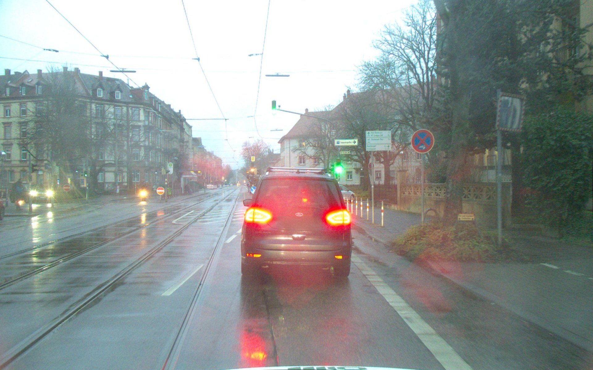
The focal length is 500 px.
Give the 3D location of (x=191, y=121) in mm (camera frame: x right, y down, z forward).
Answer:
(-9368, -4957, 42718)

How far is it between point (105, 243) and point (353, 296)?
855 cm

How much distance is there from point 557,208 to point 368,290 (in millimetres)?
7875

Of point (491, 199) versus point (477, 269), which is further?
point (491, 199)

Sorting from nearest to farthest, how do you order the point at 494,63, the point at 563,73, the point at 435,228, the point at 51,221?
the point at 435,228 < the point at 494,63 < the point at 563,73 < the point at 51,221

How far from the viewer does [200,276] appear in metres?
8.38

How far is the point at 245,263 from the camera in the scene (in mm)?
7446

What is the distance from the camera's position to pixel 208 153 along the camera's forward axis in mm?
43428

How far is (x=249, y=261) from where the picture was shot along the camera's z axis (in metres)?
7.56

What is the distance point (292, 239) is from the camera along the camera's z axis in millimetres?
7511

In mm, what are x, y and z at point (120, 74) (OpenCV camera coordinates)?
(-12066, -6888, 33355)

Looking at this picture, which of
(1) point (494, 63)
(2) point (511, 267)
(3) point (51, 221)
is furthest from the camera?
(3) point (51, 221)

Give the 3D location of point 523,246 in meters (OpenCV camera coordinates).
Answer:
(5.27, 1.46, 11.84)

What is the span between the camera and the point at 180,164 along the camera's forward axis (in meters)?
42.7

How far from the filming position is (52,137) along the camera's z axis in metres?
56.0

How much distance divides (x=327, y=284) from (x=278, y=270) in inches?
30.5

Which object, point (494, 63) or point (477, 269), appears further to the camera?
point (494, 63)

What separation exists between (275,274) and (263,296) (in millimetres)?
350

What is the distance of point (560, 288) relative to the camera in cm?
753

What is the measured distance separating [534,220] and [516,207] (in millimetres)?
1117

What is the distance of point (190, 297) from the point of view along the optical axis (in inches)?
278

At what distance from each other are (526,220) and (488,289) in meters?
9.15

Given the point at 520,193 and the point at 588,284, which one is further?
the point at 520,193
